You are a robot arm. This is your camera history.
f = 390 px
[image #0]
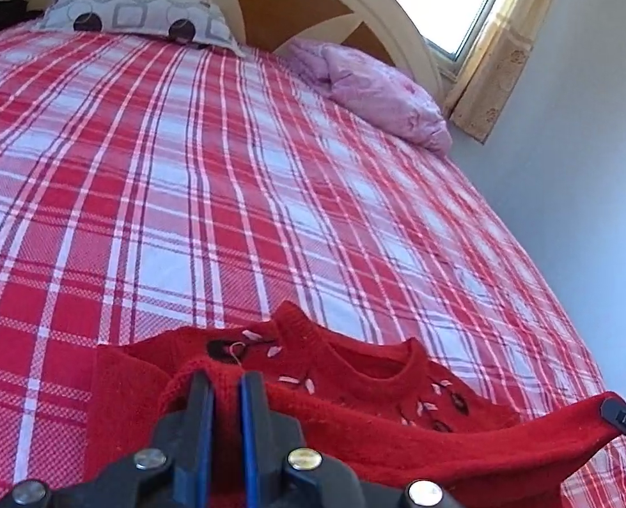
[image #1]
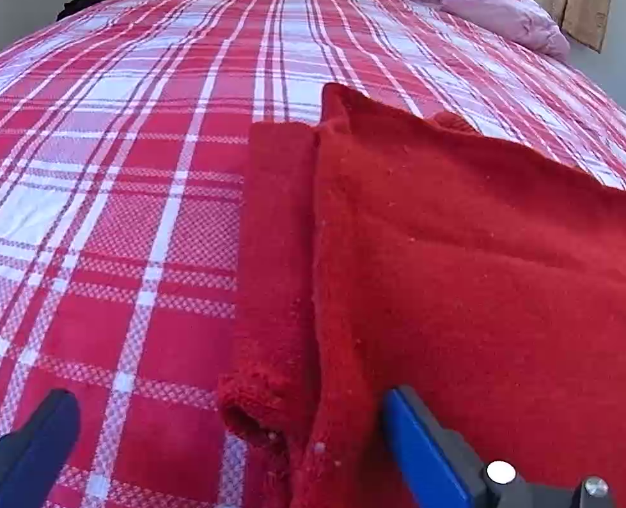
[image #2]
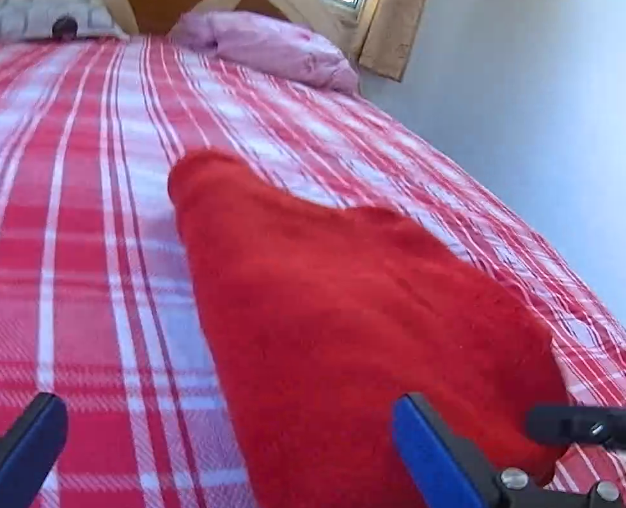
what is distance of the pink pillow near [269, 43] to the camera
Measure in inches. 43.3
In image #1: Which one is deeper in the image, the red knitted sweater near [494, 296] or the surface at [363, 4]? surface at [363, 4]
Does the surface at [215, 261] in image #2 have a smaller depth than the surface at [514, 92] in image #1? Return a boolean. true
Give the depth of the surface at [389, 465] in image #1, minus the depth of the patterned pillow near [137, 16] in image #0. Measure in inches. -29.5
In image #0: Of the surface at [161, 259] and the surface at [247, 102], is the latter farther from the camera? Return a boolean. true
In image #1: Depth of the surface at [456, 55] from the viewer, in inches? 21.3
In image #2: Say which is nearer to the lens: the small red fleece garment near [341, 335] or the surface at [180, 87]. small red fleece garment near [341, 335]
